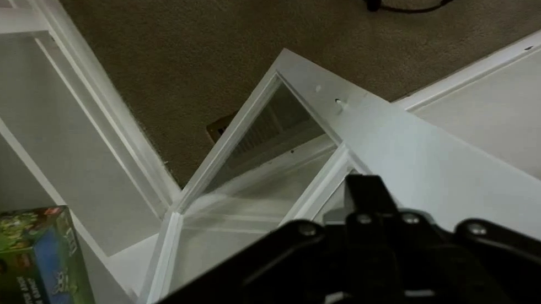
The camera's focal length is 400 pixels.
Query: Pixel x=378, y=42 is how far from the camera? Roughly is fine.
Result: 993 millimetres
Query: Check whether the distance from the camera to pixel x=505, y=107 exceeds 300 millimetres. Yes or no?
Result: yes
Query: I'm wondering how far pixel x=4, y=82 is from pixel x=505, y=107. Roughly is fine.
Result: 1029 millimetres
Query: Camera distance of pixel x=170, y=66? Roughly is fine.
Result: 953 millimetres
